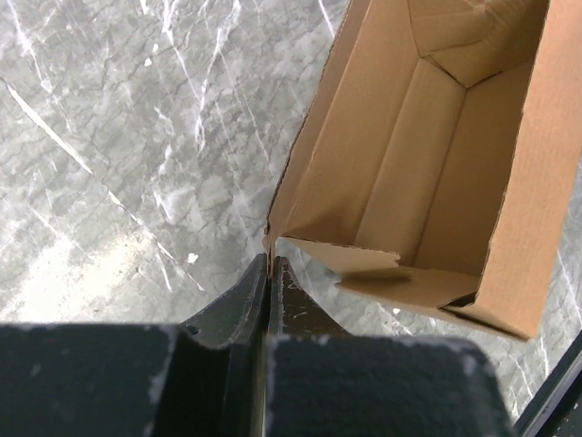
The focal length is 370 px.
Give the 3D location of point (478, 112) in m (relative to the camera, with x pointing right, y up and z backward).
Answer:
(0.127, 0.072, -0.250)

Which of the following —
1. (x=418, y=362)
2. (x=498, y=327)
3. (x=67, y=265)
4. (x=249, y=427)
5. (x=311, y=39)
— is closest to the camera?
(x=418, y=362)

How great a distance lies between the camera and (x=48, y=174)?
8.05 inches

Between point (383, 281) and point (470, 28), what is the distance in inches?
6.42

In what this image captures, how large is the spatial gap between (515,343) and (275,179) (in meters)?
0.221

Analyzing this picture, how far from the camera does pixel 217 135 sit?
231mm

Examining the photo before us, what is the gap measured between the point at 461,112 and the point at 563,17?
9.1cm

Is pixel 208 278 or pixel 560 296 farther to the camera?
pixel 560 296

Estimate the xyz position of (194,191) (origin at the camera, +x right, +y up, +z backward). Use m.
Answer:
(-0.059, 0.017, -0.225)

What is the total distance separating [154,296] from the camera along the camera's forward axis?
215 mm

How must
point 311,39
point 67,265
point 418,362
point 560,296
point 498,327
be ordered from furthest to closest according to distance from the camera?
point 560,296 → point 311,39 → point 67,265 → point 498,327 → point 418,362

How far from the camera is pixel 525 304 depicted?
6.17 inches

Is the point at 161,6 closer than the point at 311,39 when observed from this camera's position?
Yes

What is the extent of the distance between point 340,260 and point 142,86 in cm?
15.6

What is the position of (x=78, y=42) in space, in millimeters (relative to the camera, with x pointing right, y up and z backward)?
(-124, 103, -213)

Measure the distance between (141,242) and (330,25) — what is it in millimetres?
192

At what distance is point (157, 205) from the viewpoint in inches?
8.61

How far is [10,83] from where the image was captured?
0.664ft

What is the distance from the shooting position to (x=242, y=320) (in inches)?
3.23

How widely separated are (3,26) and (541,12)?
294 mm

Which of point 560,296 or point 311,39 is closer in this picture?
point 311,39

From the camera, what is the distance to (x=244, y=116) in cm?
23.6

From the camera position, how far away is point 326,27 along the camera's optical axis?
0.255 meters
